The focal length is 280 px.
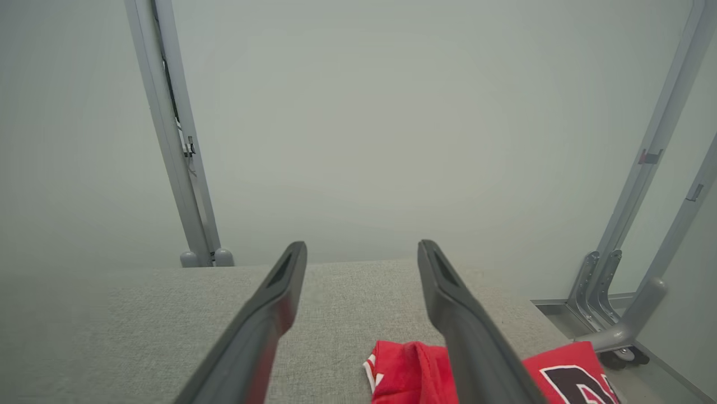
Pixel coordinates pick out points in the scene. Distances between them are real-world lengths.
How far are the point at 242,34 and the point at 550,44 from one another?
58.4 centimetres

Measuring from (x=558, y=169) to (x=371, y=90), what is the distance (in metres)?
0.462

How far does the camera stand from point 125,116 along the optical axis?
525 millimetres

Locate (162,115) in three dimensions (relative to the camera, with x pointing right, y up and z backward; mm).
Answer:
(-385, 214, -534)

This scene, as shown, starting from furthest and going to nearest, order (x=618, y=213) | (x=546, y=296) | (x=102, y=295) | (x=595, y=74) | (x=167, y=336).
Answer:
(x=546, y=296) > (x=618, y=213) > (x=595, y=74) > (x=102, y=295) > (x=167, y=336)

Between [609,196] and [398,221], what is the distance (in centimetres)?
52.1

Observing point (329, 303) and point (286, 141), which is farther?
point (286, 141)

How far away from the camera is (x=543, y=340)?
0.285 m

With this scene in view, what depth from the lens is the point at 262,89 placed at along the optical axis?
53.1 centimetres

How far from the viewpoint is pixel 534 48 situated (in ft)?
1.701

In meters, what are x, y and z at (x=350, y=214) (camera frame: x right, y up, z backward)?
(-0.017, 0.023, -0.648)

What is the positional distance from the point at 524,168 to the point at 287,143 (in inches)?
20.73

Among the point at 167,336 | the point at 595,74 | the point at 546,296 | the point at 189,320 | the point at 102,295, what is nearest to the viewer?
the point at 167,336

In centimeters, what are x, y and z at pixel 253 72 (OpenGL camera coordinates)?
(-19.7, 28.9, -51.8)

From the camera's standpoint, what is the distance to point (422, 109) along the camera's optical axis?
55.9 centimetres

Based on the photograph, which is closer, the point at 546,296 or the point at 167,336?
the point at 167,336

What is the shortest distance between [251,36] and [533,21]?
20.65 inches

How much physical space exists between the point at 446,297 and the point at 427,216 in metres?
0.598

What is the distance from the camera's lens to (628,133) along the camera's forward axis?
590 mm

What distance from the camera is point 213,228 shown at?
65.0 cm

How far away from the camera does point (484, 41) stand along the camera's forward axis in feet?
1.681

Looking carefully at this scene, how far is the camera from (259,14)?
0.481 metres

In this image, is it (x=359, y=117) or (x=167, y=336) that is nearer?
(x=167, y=336)
